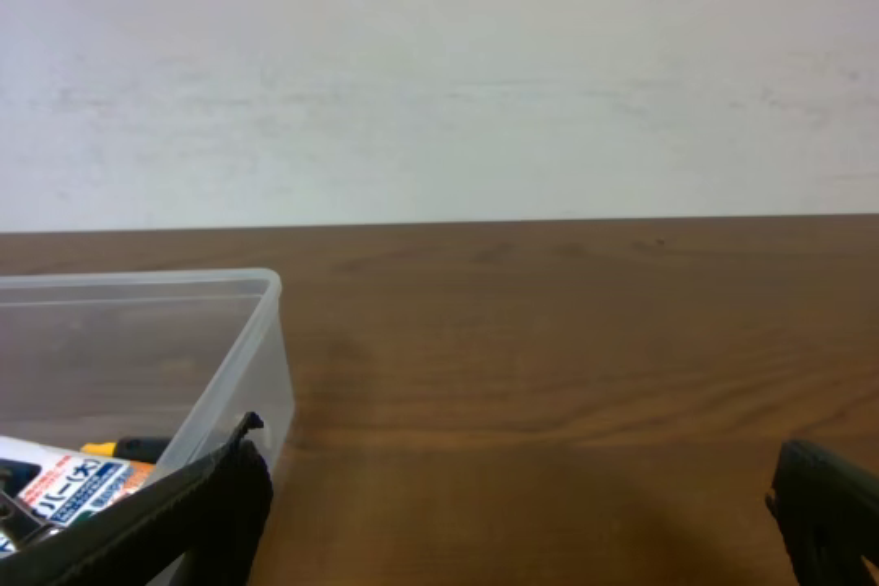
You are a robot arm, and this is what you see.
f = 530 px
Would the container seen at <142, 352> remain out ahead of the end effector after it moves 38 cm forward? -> no
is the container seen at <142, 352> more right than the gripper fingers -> no
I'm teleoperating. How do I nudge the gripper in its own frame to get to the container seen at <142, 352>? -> left by 23.4 cm, then down by 9.9 cm, then forward by 20.7 cm
